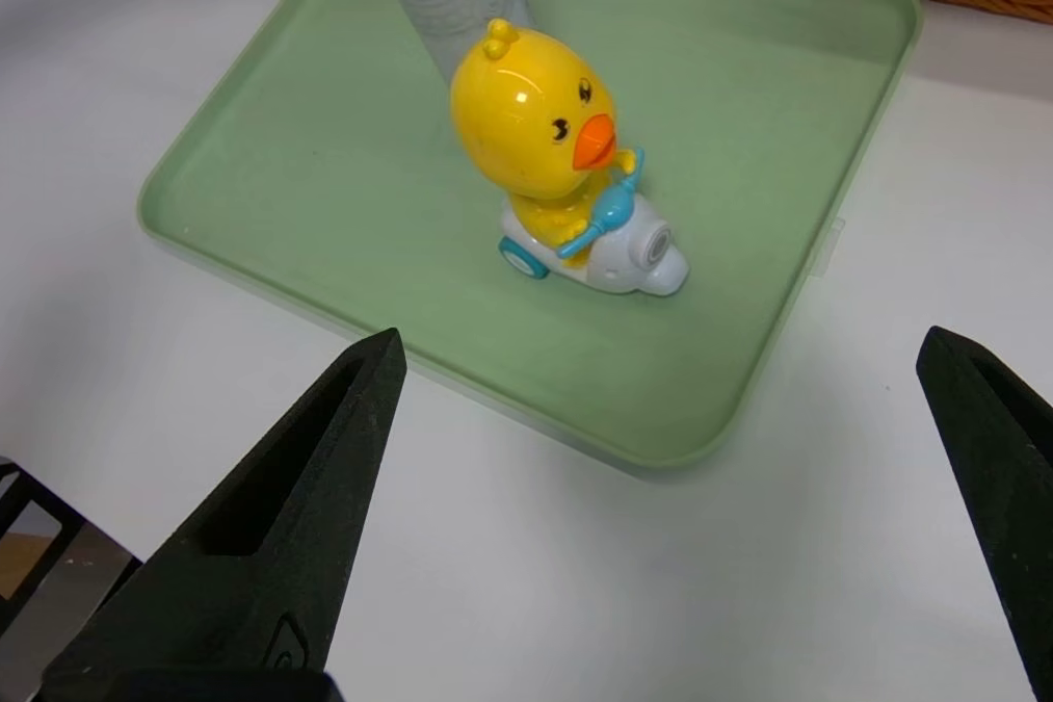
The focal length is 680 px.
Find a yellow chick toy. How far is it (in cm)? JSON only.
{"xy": [533, 105], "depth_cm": 21.7}
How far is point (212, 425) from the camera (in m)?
0.341
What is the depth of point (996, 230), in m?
0.279
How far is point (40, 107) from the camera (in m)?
0.478
